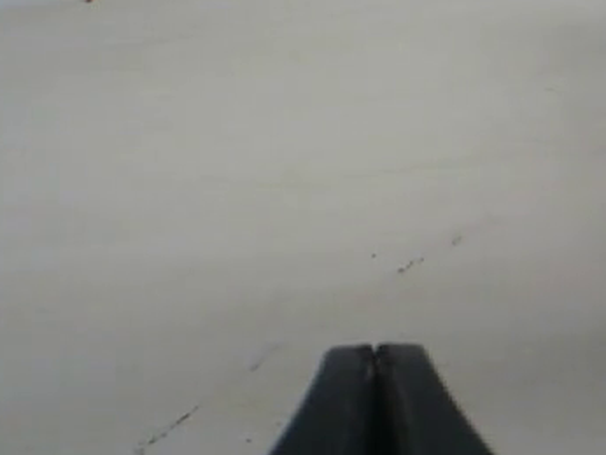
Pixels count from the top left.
[INFO] the desk at (160, 149) depth from viewpoint: 48.6 centimetres
[INFO] proximity winner the spot at (396, 216) vs the spot at (282, 20): the spot at (396, 216)
[INFO] real distance the desk at (160, 149) to the spot at (204, 93): 5.8 centimetres
[INFO] the spot at (387, 188) z distance from camera: 41.8 centimetres
[INFO] 3D dist the spot at (282, 20) to the spot at (44, 228): 22.8 centimetres
[INFO] farther from camera (the spot at (387, 230) vs the spot at (204, 93)): the spot at (204, 93)
